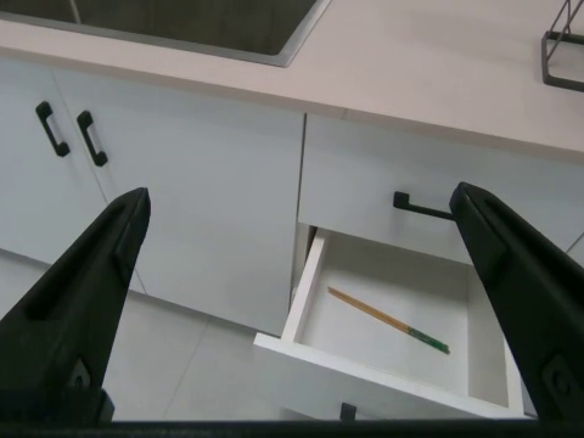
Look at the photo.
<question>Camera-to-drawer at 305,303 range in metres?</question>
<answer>That's 0.617 m.</answer>
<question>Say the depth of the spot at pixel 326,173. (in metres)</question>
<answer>0.575 m, roughly.</answer>
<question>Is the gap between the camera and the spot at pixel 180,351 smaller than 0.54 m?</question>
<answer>No</answer>
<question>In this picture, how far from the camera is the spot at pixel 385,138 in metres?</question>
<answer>Estimated at 0.507 m.</answer>
